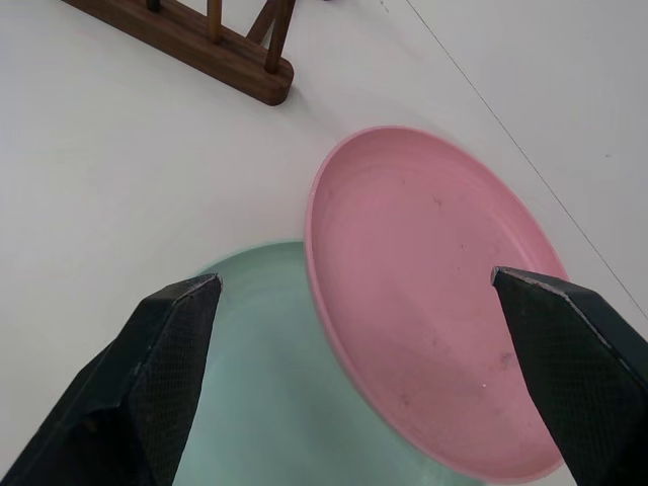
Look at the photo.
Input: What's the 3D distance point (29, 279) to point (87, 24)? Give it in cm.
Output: 15.9 centimeters
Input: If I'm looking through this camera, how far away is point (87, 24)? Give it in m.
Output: 0.244 meters
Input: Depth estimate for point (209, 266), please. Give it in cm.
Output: 20.4 centimeters
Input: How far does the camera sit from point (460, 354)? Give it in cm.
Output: 20.8 centimeters
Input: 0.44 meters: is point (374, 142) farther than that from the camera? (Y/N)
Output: N
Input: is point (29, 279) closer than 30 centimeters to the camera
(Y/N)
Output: Y
